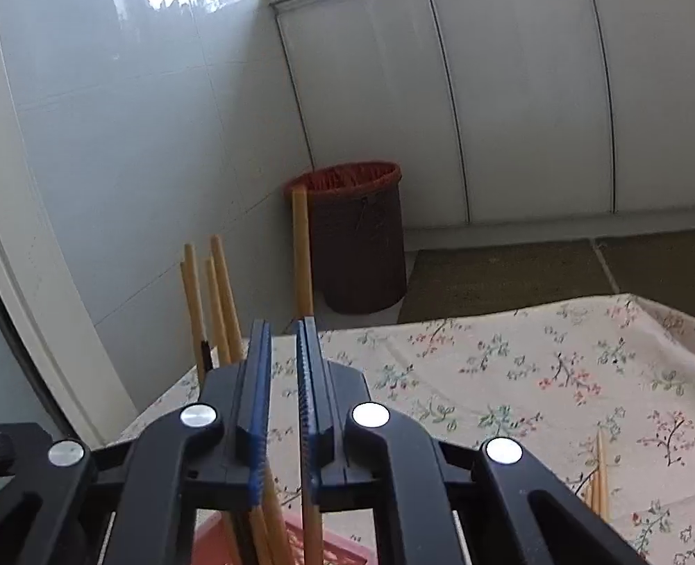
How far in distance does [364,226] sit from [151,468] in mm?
827

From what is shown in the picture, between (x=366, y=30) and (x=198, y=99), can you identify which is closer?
(x=198, y=99)

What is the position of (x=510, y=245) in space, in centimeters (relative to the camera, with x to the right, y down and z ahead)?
(44.1, -8.7, 109.1)

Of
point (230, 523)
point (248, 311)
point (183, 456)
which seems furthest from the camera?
point (248, 311)

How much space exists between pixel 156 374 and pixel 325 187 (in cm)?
62.0

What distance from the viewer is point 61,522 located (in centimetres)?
4.7

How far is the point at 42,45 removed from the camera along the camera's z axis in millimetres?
372

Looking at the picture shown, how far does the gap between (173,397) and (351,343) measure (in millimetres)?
190

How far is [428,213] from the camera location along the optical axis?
110.4cm

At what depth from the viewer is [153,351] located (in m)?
0.60

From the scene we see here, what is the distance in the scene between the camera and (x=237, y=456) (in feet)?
0.24

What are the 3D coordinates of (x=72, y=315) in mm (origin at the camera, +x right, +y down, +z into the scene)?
(-252, 38, 338)

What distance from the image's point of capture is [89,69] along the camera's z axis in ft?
1.48

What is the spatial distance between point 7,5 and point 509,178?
106.3 centimetres

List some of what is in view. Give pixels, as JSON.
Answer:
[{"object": "wooden chopstick", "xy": [302, 263]}]

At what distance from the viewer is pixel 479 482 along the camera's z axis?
2.78 inches

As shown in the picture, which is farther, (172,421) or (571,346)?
(571,346)

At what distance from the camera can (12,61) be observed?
33.6 centimetres
